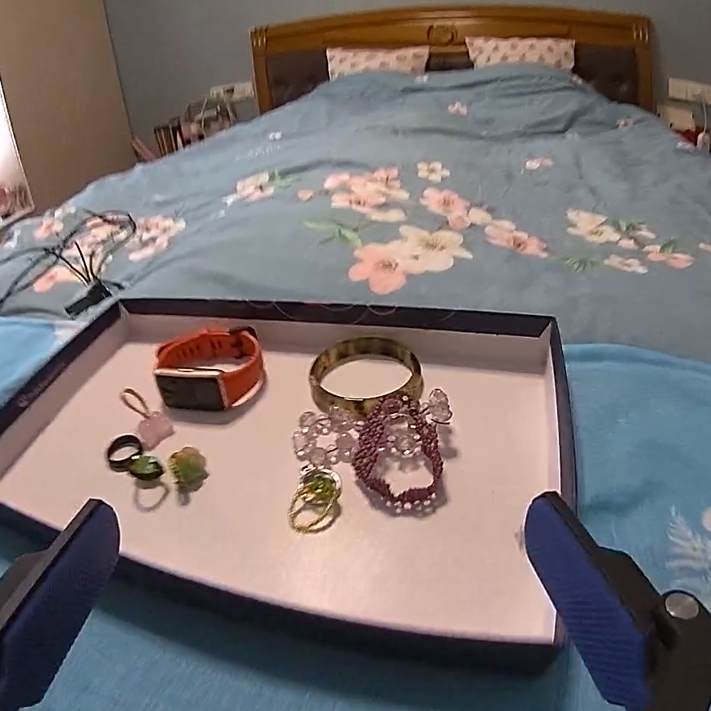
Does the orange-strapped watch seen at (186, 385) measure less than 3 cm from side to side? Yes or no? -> no
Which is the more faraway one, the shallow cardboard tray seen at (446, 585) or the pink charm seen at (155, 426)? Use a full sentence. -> When the shallow cardboard tray seen at (446, 585) and the pink charm seen at (155, 426) are compared by camera distance, the farther is the pink charm.
